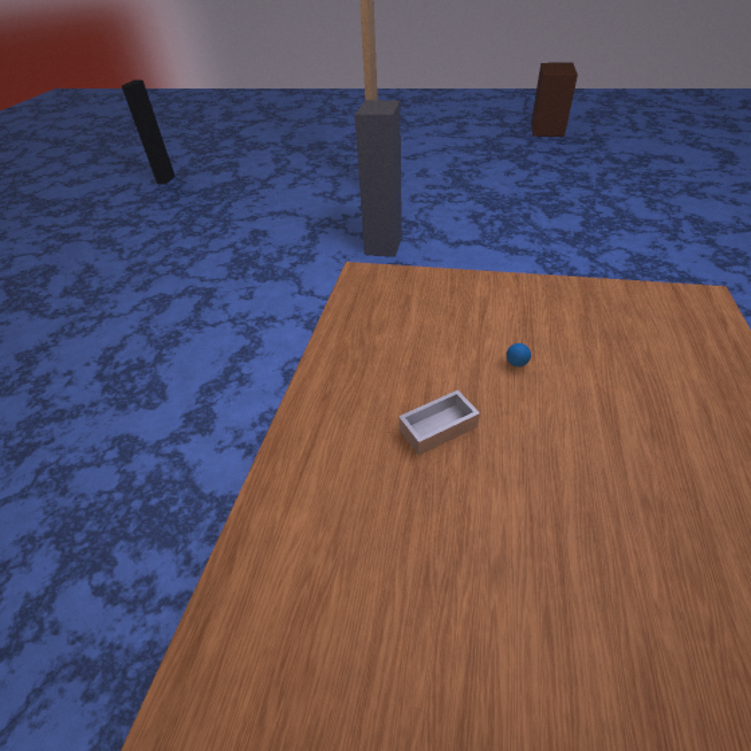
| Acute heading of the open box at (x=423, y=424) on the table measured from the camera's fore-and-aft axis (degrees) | 64° |
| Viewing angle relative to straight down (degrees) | 46° |
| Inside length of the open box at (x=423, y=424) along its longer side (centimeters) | 9.2 centimetres |
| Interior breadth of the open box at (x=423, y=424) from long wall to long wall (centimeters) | 4.2 centimetres |
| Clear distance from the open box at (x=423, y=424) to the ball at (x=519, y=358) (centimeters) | 12.2 centimetres |
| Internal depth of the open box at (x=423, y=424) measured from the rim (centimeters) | 2.4 centimetres |
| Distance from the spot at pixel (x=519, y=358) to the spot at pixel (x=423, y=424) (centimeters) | 20.1 centimetres |
